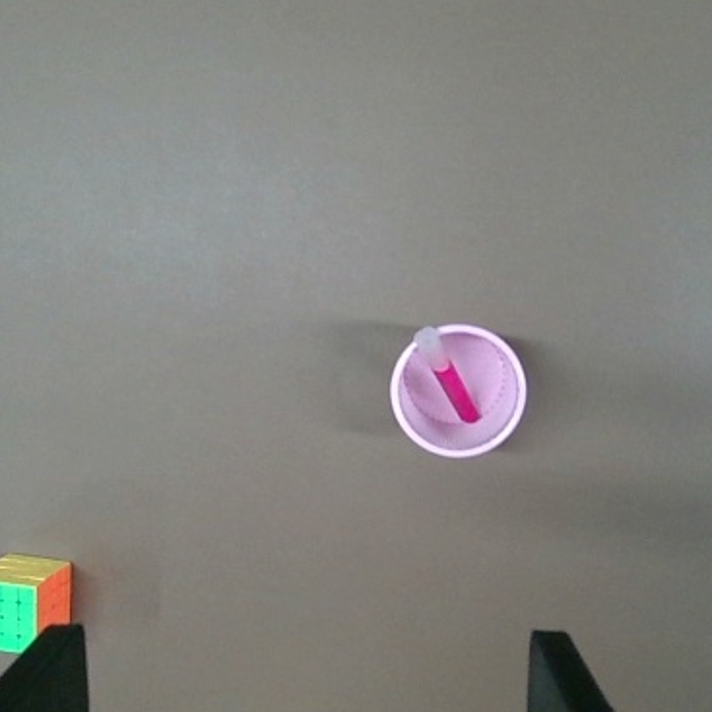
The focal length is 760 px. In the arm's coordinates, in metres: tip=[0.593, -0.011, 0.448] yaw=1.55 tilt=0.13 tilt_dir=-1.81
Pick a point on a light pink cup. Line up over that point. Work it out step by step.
Light pink cup: pixel (451, 441)
Going straight down, the gripper lands at: (413, 433)
Gap right in the image ≈ 0.030 m
Gap up in the image ≈ 0.002 m
Image right, in the arm's axes = (cos(yaw), sin(yaw)) = (cos(1.55), sin(1.55)) = (0.021, 1.000)
Image up, in the arm's axes = (-sin(yaw), cos(yaw)) = (-1.000, 0.021)
Move = gap right * image right + gap up * image up = 0.030 * (0.021, 1.000) + 0.002 * (-1.000, 0.021) = (-0.001, 0.030) m
New position = tip + move = (0.593, -0.011) + (-0.001, 0.030) = (0.592, 0.019) m
Length of the move = sqrt((-0.001)^2 + 0.030^2) = 0.030 m
Lined up already (within 0.02 m)? 0.030 >= 0.02, so no
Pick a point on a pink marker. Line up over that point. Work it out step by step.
Pink marker: pixel (429, 342)
Going straight down, the gripper lands at: (413, 433)
Gap right in the image ≈ 0.017 m
Gap up in the image ≈ 0.072 m
Image right, in the arm's axes = (cos(yaw), sin(yaw)) = (cos(1.55), sin(1.55)) = (0.021, 1.000)
Image up, in the arm's axes = (-sin(yaw), cos(yaw)) = (-1.000, 0.021)
Move = gap right * image right + gap up * image up = 0.017 * (0.021, 1.000) + 0.072 * (-1.000, 0.021) = (-0.072, 0.019) m
New position = tip + move = (0.593, -0.011) + (-0.072, 0.019) = (0.521, 0.008) m
Length of the move = sqrt((-0.072)^2 + 0.019^2) = 0.074 m
Lined up already (within 0.02 m)? 0.074 >= 0.02, so no
